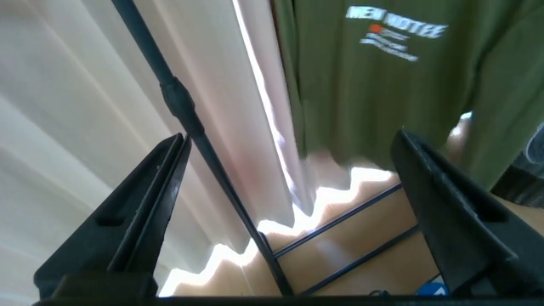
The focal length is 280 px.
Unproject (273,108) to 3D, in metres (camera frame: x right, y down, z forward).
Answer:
(0.010, -0.101, 0.633)

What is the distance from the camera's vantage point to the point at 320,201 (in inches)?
41.81

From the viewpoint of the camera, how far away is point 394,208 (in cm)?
98.6

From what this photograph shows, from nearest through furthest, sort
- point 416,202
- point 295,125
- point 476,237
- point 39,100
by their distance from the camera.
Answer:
1. point 476,237
2. point 416,202
3. point 39,100
4. point 295,125

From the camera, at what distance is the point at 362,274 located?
0.880m

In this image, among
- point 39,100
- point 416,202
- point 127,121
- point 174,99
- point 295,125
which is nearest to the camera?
point 416,202

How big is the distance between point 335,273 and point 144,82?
79.1cm

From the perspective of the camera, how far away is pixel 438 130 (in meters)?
0.525

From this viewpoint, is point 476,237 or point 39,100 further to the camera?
point 39,100

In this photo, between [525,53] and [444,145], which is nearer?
[525,53]

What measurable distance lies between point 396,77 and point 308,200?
1.866ft

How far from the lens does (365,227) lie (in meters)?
0.969

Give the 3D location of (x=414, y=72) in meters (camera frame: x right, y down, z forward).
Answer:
(0.241, -0.133, 0.455)

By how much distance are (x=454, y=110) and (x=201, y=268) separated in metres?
0.901

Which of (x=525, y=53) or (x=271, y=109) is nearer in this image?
(x=525, y=53)

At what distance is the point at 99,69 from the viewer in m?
0.448

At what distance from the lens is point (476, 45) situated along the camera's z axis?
375 mm

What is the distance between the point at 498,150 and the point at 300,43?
39.2 centimetres

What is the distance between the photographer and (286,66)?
1.867 feet

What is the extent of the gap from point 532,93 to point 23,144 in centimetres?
78.8

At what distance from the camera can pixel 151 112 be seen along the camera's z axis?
51.6cm

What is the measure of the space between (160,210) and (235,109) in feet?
1.736

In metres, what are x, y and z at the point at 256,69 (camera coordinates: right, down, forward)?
(-0.025, -0.167, 0.555)
